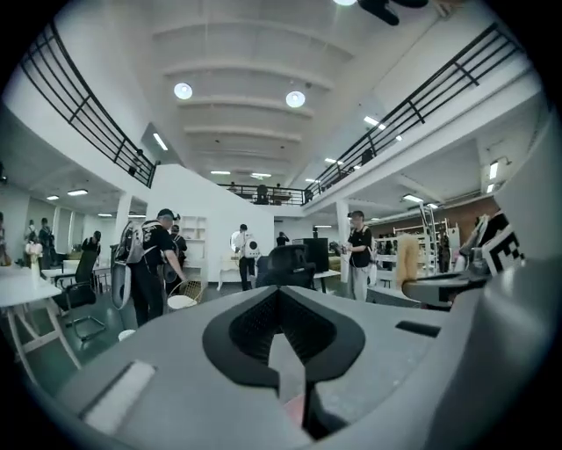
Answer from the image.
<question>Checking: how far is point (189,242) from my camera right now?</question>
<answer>2987 mm</answer>
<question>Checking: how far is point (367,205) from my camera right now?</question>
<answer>4088 mm</answer>
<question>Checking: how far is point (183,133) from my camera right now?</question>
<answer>3824 mm</answer>
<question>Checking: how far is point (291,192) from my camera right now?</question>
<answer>5720 mm</answer>
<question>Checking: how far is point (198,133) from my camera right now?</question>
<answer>4071 mm</answer>
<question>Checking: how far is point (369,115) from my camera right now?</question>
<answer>3039 mm</answer>
